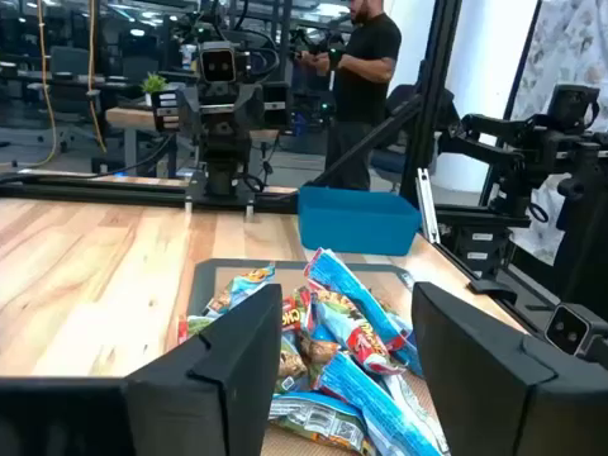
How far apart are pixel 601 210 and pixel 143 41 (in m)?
3.720

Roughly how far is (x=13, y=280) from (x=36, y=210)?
236 mm

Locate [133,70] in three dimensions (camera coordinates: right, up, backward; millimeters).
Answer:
(-1520, 1408, -3693)

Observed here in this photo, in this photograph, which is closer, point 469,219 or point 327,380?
point 327,380

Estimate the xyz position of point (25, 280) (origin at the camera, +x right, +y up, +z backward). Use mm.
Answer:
(-306, -58, -454)

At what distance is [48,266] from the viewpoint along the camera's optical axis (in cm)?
49.0

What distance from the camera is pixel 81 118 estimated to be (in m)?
3.831

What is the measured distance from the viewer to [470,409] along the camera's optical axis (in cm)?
7.5

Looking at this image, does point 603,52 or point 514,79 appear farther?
point 514,79

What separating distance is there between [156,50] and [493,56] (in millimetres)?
2823

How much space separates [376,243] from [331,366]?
1.104 ft

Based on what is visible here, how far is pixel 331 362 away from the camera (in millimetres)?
320

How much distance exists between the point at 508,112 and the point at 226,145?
9.029ft

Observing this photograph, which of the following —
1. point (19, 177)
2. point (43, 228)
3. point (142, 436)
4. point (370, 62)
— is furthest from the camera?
point (370, 62)

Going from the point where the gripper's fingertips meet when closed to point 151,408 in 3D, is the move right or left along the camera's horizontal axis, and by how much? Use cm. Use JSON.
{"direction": "left", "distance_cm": 2.7}

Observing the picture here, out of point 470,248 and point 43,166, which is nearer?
point 470,248

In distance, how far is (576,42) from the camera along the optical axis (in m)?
2.303

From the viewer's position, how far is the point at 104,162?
3317 mm

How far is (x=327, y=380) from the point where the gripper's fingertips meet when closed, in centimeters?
22.7

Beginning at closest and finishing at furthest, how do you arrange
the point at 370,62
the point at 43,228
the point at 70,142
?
the point at 43,228, the point at 370,62, the point at 70,142

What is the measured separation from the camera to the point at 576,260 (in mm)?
2309

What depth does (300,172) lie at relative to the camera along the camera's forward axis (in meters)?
3.591

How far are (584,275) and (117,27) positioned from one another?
13.244ft

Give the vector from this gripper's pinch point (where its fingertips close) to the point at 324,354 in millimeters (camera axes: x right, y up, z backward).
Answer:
(5, -88, -242)

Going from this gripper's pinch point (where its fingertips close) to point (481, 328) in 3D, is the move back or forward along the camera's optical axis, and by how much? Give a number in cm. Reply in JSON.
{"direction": "back", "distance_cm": 3.2}

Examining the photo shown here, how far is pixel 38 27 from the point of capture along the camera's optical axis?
3.595 metres

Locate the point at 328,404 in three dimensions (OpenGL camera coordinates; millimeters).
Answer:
(18, -128, -295)
